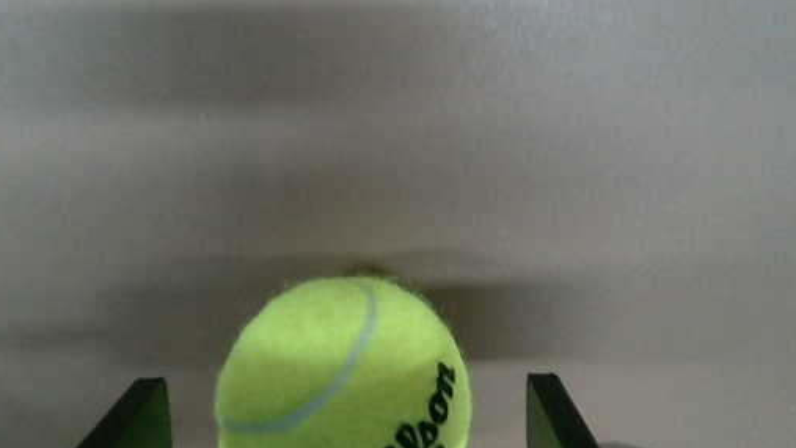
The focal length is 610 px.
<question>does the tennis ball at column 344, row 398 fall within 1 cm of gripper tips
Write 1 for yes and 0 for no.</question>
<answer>0</answer>
